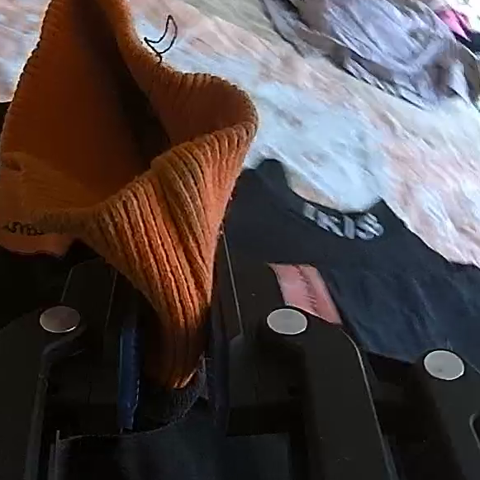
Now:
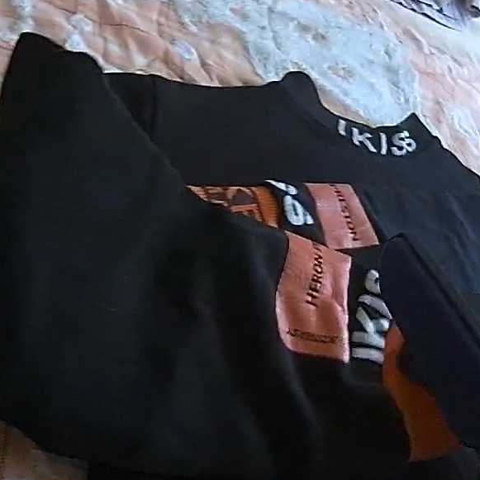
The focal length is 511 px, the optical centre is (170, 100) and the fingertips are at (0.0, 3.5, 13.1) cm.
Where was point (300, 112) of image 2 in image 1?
[271, 198]
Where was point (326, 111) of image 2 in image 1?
[296, 196]
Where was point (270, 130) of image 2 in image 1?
[241, 215]
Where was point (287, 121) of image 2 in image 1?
[257, 206]
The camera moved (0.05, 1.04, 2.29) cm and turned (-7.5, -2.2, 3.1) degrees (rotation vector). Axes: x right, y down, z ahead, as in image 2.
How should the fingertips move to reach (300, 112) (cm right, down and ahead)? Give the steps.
Same point in image 1: (271, 198)
Lens distortion: too large to triangulate
Depth by eye: about 34.0 cm
Right of the camera: about 8.9 cm
Down from the camera: about 0.8 cm
From the fingertips = (right, down, depth) - fingertips = (8.9, 0.8, 34.0) - (0.0, 3.5, 13.1) = (8.9, -2.7, 20.9) cm
If I closed now, would that point be between the fingertips? no
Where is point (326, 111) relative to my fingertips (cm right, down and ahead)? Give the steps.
Same point in image 1: (296, 196)
Lens distortion: too large to triangulate
Depth by eye: about 36.2 cm
Right of the camera: about 11.5 cm
Down from the camera: about 0.8 cm
From the fingertips = (right, down, depth) - fingertips = (11.5, 0.8, 36.2) - (0.0, 3.5, 13.1) = (11.5, -2.7, 23.1) cm
If I closed now, would that point be between the fingertips? no
